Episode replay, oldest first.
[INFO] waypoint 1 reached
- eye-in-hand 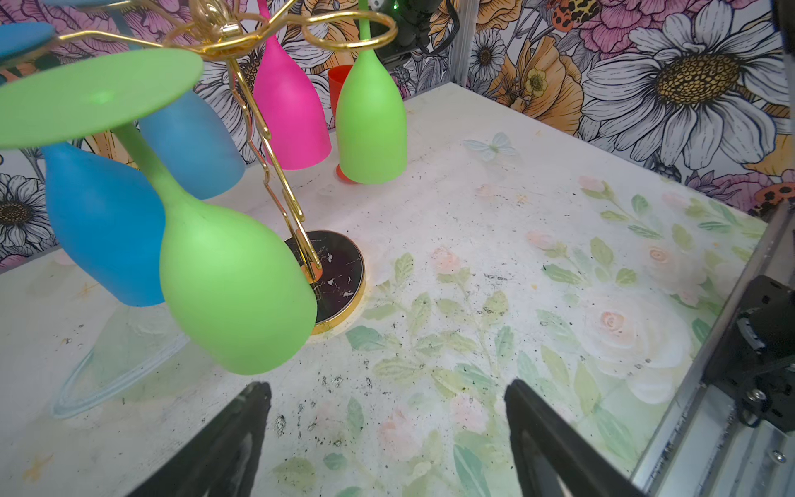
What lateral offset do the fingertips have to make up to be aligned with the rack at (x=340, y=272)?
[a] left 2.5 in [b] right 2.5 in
[a]

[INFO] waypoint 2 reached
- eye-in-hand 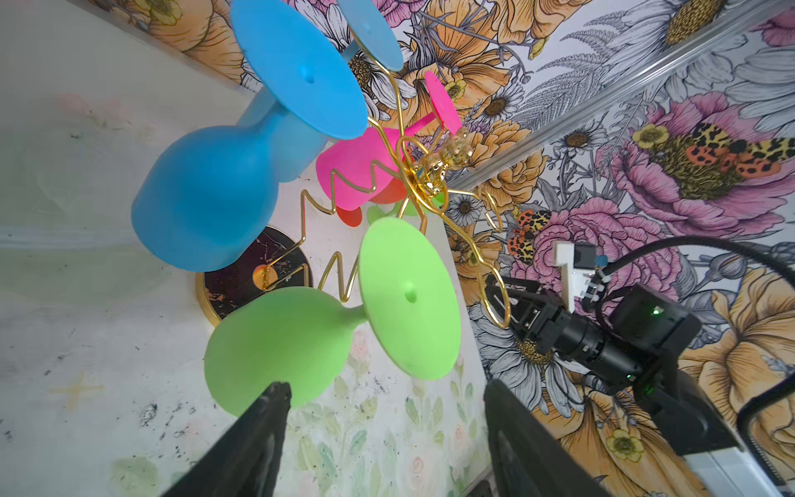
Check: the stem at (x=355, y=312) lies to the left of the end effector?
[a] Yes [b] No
[a]

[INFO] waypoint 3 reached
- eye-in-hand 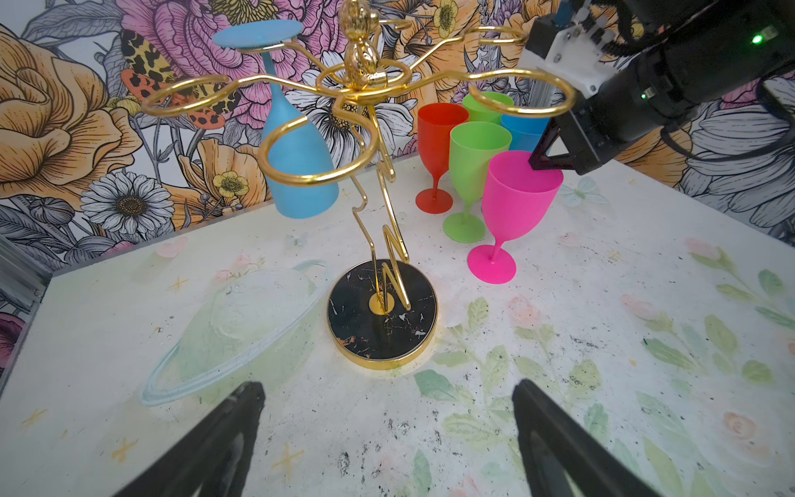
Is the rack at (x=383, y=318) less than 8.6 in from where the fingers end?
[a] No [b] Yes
[a]

